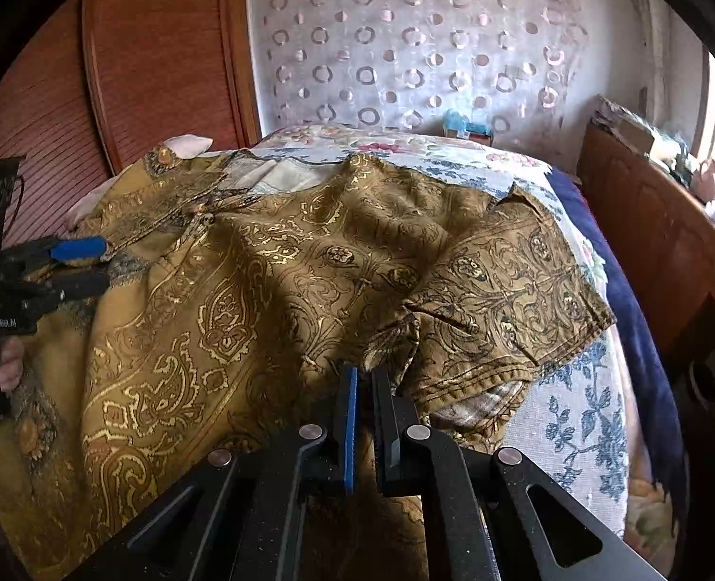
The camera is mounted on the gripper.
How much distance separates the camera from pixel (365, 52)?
Maybe 1.543 metres.
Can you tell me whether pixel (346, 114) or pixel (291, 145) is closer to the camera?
It's pixel (291, 145).
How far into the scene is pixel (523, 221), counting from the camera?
Close to 0.169 metres.
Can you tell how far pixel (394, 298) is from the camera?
Around 0.156 metres.
